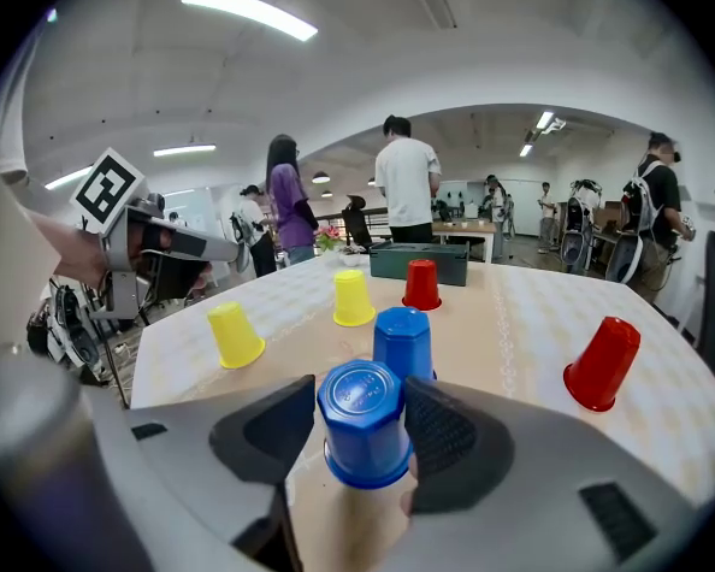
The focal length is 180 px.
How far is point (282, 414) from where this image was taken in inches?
2.52

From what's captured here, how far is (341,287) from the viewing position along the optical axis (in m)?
0.278

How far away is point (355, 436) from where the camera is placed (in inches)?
2.95

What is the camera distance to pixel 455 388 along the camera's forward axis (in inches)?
2.74

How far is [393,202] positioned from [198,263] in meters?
1.212

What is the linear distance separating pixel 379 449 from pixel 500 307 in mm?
311

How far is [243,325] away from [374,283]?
0.998ft

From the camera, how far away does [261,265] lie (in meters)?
2.273

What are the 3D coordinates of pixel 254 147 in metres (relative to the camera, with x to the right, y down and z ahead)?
(-2.338, -3.135, 3.243)

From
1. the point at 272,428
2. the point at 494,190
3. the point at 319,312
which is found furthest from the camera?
the point at 494,190

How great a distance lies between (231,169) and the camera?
340.3cm

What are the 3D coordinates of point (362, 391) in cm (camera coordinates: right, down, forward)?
(0.3, 5.8, 9.1)

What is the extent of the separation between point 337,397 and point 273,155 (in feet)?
4.717

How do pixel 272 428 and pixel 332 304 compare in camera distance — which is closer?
pixel 272 428

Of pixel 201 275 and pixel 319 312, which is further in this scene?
pixel 319 312

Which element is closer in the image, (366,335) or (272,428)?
(272,428)

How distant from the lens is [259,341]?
24.6 centimetres

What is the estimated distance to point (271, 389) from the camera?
2.76 inches

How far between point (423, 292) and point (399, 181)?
1.067 meters

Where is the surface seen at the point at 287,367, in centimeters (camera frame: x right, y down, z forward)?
(-9.0, 10.4, 21.2)

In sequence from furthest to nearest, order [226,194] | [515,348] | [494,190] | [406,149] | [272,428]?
1. [226,194]
2. [494,190]
3. [406,149]
4. [515,348]
5. [272,428]

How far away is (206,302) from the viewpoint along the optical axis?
0.464 metres

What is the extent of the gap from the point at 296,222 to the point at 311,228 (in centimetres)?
11.1
